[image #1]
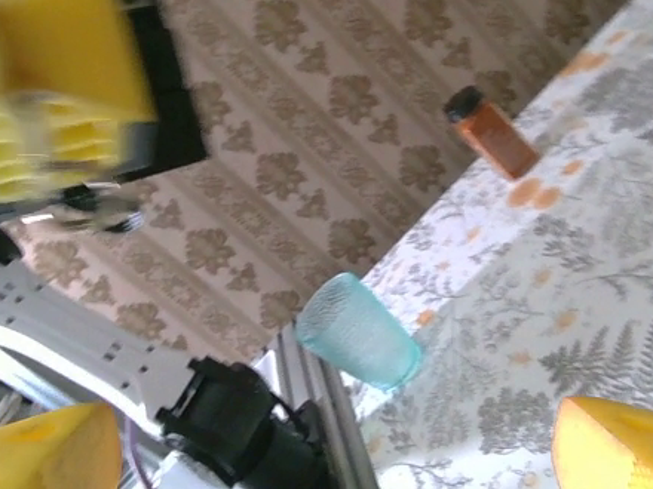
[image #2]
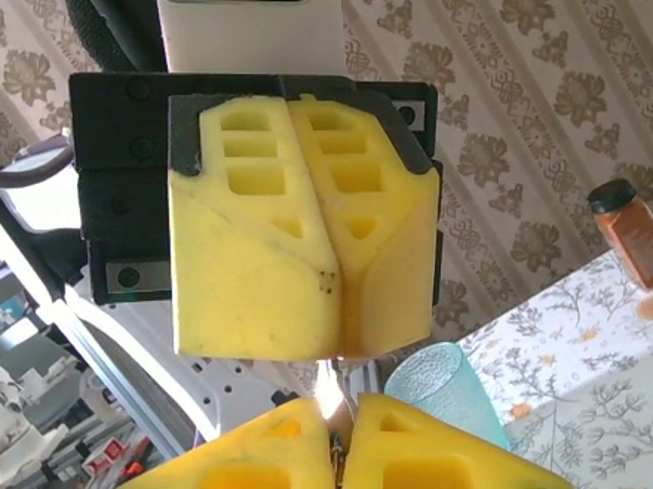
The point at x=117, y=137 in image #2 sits 14.5 cm from the camera.
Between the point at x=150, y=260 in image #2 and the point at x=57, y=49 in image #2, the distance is 65.8 cm.
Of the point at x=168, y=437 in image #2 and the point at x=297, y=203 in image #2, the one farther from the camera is the point at x=168, y=437 in image #2.
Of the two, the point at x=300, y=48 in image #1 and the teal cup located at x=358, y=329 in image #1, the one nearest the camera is the teal cup located at x=358, y=329 in image #1.
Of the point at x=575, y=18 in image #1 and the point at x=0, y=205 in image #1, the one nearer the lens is the point at x=0, y=205 in image #1.
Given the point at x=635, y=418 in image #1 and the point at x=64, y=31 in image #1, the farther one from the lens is the point at x=64, y=31 in image #1.
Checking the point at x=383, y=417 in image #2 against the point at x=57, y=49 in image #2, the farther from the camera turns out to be the point at x=57, y=49 in image #2.
